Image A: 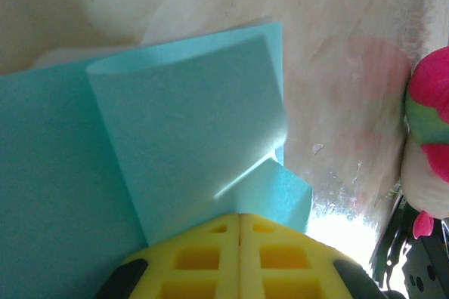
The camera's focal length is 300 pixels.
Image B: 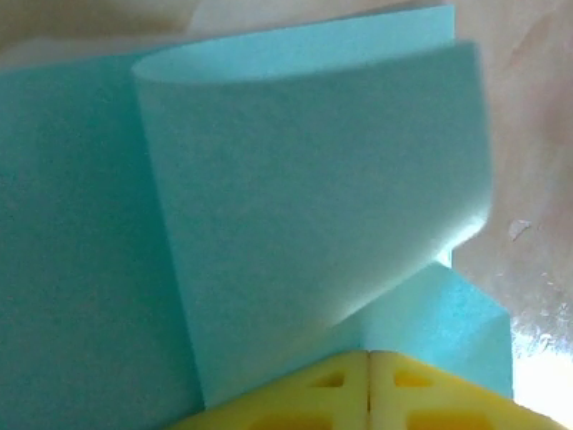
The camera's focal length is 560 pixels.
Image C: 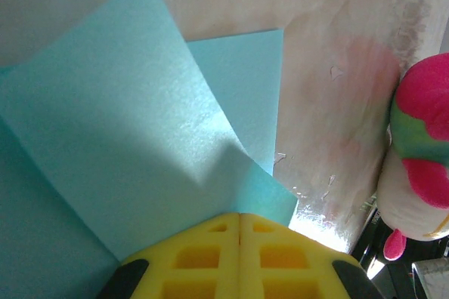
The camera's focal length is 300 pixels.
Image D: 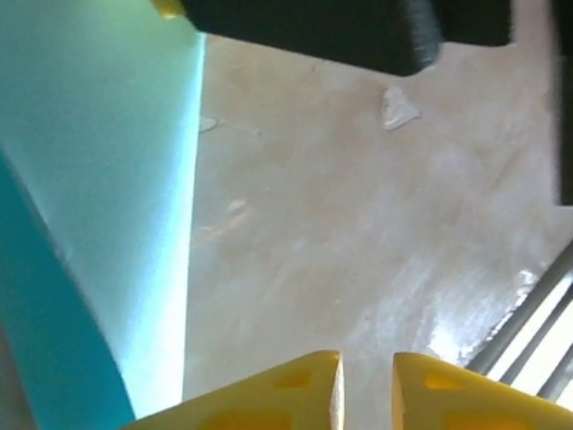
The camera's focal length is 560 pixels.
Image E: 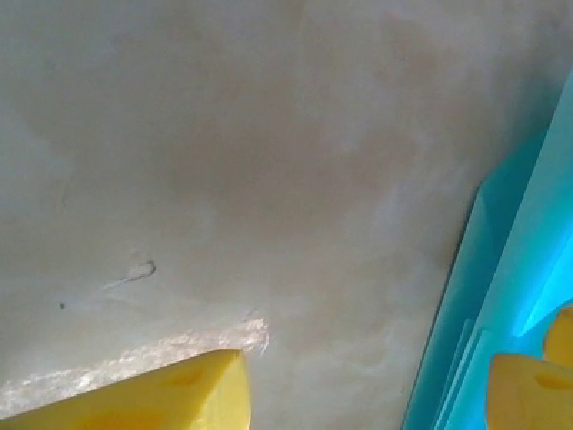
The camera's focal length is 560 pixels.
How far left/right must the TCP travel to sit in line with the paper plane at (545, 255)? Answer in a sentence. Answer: Laterally, the paper plane at (545, 255) lies away from the gripper tips by 2.5 in right.
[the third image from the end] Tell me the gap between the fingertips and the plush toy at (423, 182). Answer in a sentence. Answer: The distance from the fingertips to the plush toy at (423, 182) is 8.6 in.
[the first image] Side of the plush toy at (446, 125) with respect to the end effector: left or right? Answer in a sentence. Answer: Relative to the gripper, the plush toy at (446, 125) is on the right.
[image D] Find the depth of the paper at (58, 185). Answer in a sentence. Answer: The estimated depth of the paper at (58, 185) from the camera is 3.9 in.
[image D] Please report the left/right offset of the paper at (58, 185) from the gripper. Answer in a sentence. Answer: Seen from the wrist camera, the paper at (58, 185) is offset from the fingertips by 2.2 in left.
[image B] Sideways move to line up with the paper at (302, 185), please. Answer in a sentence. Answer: The side-to-side move that centers the gripper on the paper at (302, 185) is 0.3 in left.
